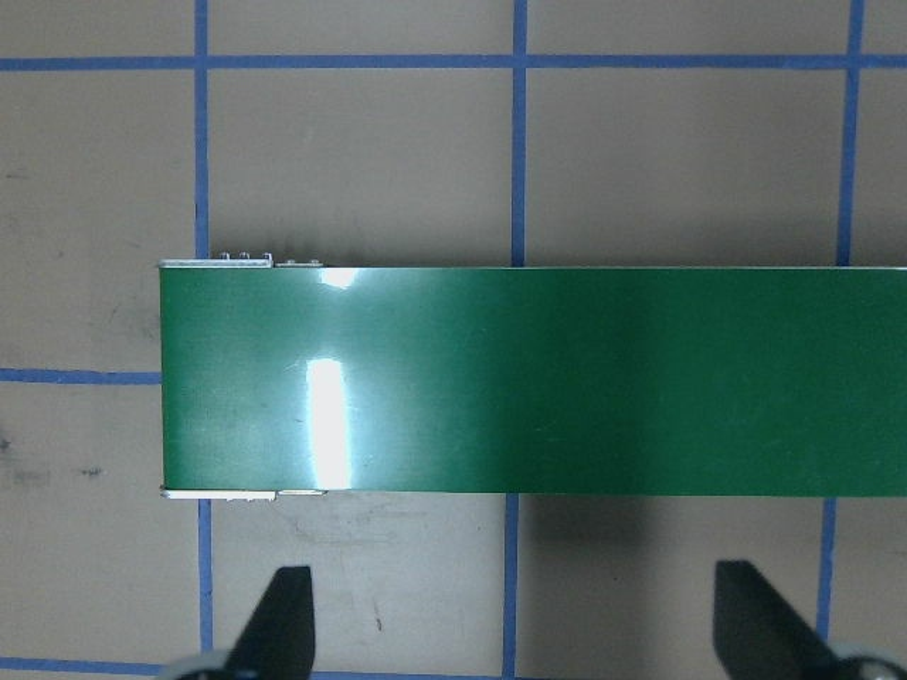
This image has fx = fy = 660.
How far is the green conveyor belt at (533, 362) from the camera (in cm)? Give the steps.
Actual size ≈ 14.8 cm
Opposite edges: (532, 492), (534, 268)
Size in the image = √((534 − 532)² + (492 − 268)²) = 224 px
Distance = focal length × actual size / size in the image = 660 × 14.8 / 224 = 43.6 cm
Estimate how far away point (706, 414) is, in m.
0.429
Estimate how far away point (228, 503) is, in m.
0.516
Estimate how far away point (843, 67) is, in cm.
48.2
